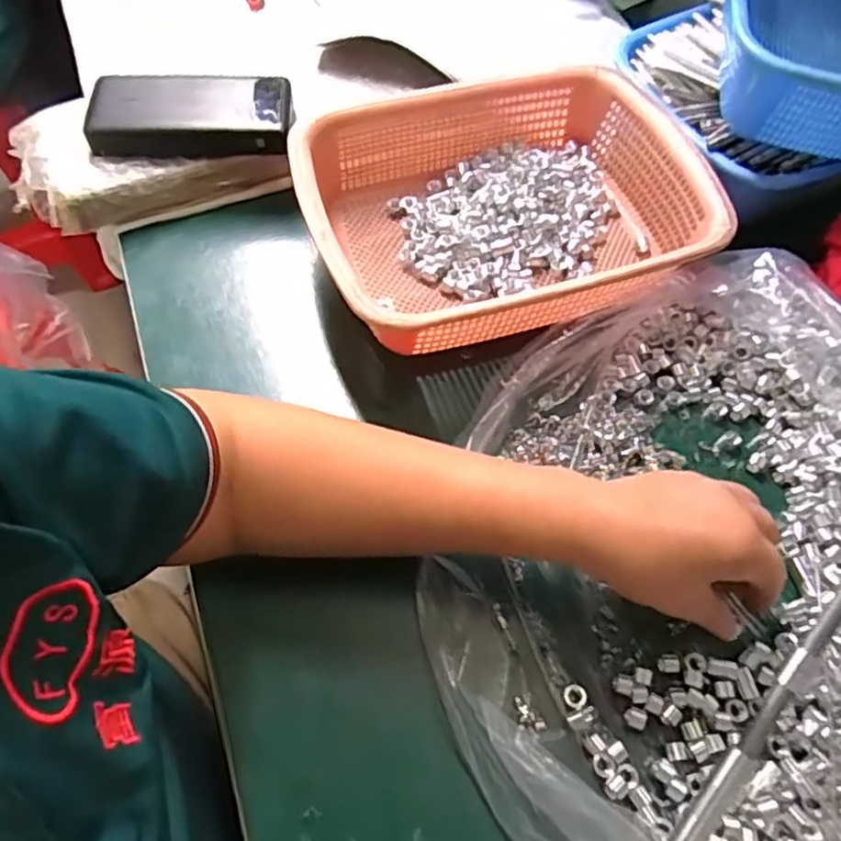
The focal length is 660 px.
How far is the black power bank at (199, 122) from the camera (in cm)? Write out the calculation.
Opposite edges: (85, 116), (290, 116)
Real span: about 16.3 cm
Span in pixels = 290 - 85 = 205 px
Distance = focal length * real span / span in pixels = 660 * 16.3 / 205 = 52.5 cm
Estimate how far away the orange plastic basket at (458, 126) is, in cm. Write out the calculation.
Opposite edges: (319, 256), (706, 159)
Real span: about 30.2 cm
Span in pixels = sqrt((706 - 319)^2 + (256 - 159)^2) = 399 px
Distance = focal length * real span / span in pixels = 660 * 30.2 / 399 = 50.0 cm
